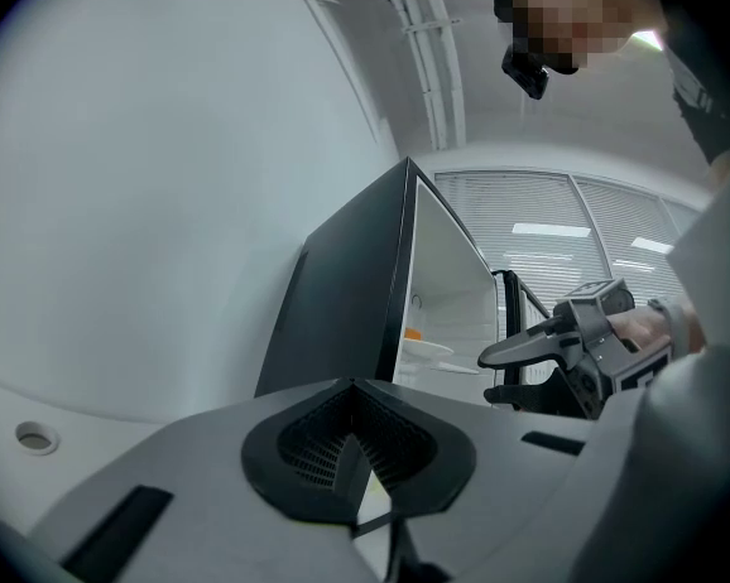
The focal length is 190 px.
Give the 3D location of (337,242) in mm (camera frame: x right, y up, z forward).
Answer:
(-45, 82, 311)

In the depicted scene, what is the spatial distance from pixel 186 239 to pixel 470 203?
59.01 inches

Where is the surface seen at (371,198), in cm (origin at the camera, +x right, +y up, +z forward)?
(1.2, 14.4, 27.8)

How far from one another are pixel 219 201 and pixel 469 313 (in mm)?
637

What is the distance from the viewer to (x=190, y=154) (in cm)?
21.1

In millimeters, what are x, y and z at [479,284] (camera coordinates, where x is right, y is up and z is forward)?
(311, 17, 484)

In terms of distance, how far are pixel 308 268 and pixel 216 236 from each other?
0.190 metres

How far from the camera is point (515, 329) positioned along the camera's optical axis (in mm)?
397

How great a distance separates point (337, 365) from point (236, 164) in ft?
1.420

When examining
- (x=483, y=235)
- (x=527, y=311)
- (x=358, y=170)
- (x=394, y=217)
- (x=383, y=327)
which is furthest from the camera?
(x=483, y=235)

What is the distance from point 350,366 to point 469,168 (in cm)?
168.9

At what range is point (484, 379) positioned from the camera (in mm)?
397

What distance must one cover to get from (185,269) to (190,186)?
14.9 centimetres

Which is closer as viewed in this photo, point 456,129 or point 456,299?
point 456,299

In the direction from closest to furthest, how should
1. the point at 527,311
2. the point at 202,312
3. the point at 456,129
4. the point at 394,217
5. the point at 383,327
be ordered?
the point at 383,327
the point at 394,217
the point at 202,312
the point at 527,311
the point at 456,129

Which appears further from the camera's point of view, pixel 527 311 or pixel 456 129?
pixel 456 129

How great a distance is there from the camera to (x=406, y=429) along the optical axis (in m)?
0.068

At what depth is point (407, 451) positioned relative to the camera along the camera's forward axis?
0.217 ft

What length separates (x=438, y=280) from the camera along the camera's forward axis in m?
0.503

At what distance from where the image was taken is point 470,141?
1.334m

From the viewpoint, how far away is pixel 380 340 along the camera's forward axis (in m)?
0.160

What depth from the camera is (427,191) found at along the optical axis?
266mm
